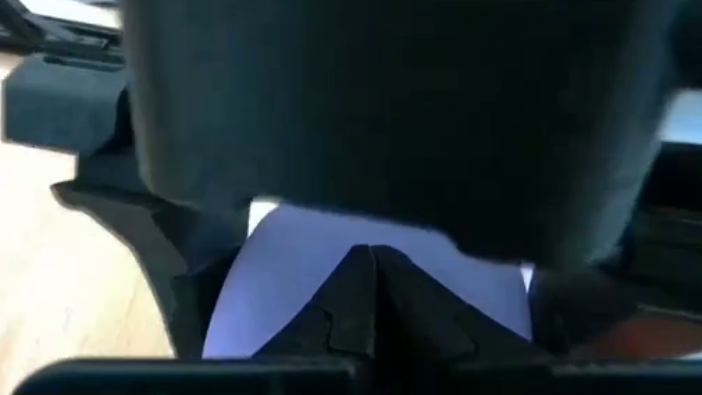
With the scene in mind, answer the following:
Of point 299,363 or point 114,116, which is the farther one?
point 114,116

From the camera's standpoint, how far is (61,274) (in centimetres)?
24.6

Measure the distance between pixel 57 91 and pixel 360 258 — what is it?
0.240 ft

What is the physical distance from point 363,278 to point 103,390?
5.5 cm

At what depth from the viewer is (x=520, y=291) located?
0.119 meters

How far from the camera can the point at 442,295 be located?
0.255 ft

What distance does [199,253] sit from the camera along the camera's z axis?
0.373 feet

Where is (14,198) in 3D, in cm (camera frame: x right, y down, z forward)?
(-22.0, 0.1, 27.7)

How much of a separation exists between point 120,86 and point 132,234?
0.036 meters

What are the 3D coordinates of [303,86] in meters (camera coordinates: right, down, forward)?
(-0.005, -0.012, 0.048)

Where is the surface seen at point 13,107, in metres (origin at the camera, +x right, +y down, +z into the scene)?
(-0.073, -0.019, 0.091)

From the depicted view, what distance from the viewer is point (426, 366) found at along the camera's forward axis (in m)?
0.065

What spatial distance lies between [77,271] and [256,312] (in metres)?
0.196

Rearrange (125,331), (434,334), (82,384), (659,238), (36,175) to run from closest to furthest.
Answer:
(82,384) → (434,334) → (659,238) → (125,331) → (36,175)

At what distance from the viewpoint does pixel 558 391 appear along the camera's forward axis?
0.036 m

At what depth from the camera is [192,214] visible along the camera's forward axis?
11.1 cm

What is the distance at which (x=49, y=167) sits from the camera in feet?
1.000

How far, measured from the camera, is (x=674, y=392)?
36mm

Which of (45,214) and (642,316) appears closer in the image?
(642,316)

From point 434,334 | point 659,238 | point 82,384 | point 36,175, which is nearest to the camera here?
point 82,384

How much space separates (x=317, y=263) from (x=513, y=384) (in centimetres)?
7.6

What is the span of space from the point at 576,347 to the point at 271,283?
7.2cm

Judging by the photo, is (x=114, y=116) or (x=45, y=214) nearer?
(x=114, y=116)
